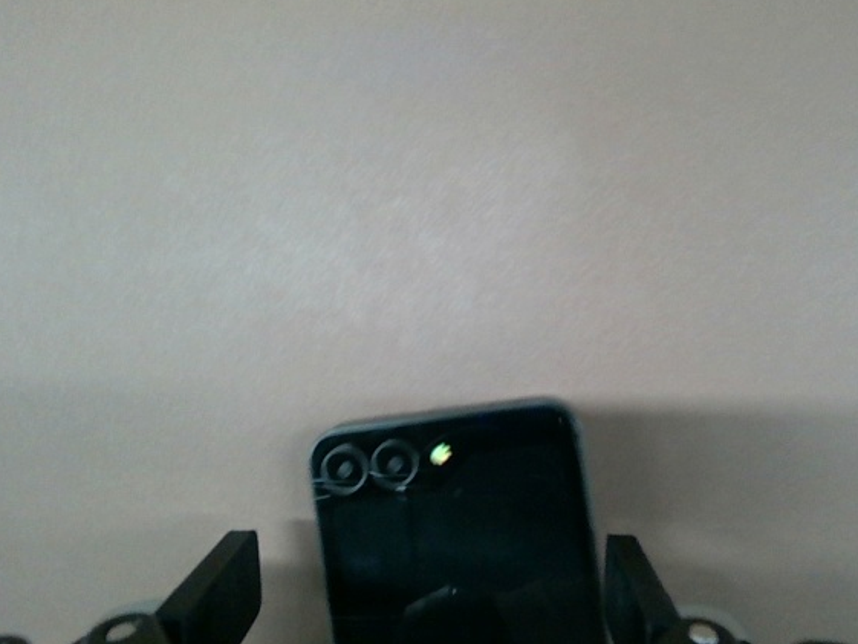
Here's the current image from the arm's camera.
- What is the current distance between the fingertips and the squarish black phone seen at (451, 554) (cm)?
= 0.9
